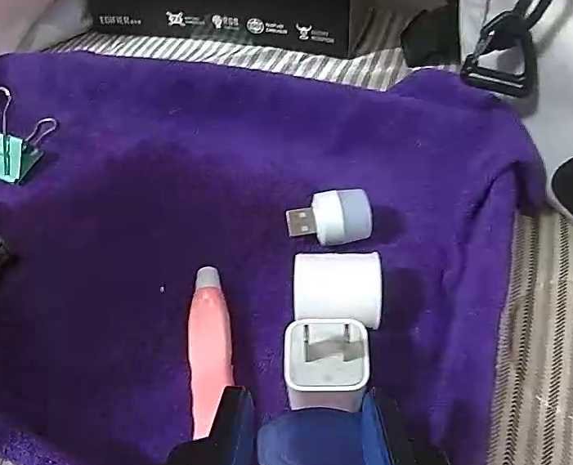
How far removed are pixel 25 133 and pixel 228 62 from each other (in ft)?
0.470

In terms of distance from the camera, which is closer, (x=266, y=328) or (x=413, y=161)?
(x=266, y=328)

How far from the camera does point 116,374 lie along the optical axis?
0.622 ft

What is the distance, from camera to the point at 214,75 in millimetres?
259

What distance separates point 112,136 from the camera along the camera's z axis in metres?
0.280

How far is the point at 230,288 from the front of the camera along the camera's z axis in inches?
8.34

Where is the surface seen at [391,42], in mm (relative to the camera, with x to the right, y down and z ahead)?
(75, -139, 341)

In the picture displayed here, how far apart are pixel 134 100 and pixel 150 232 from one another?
0.303 feet

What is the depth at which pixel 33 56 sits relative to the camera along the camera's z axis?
293 millimetres

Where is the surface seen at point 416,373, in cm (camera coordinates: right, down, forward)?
(5.0, 5.4, 18.2)

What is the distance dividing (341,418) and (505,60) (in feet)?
0.528

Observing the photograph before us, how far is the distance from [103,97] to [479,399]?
0.259 metres

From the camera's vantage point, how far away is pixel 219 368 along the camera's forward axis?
177mm

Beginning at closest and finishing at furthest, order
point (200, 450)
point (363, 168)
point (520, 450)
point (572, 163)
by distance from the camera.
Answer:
point (200, 450), point (520, 450), point (572, 163), point (363, 168)

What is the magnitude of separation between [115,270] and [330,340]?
4.38 inches

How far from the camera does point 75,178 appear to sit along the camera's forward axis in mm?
261

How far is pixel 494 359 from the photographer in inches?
6.02

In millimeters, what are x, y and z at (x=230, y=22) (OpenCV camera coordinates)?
(-40, -148, 331)

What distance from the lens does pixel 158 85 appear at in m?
0.270

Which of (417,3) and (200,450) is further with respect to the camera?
(417,3)

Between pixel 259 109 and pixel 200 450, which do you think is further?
pixel 259 109

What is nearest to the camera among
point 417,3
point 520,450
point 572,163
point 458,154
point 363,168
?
point 520,450

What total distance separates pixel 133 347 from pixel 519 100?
0.199 m
